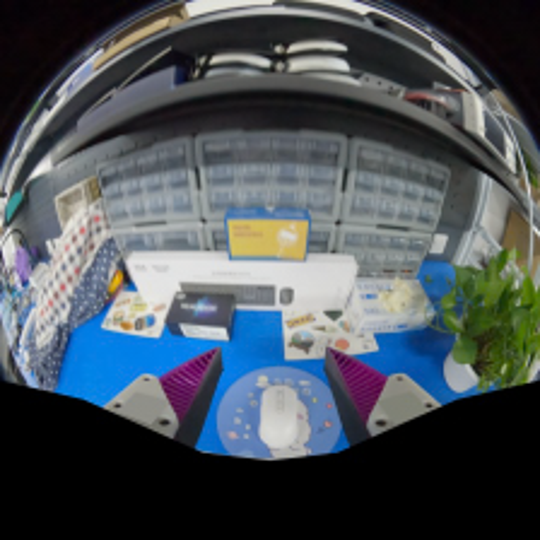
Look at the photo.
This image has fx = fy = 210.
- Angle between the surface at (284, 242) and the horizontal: 89°
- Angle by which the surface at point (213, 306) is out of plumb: 87°
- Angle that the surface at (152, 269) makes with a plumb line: 3°
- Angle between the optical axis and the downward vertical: 52°
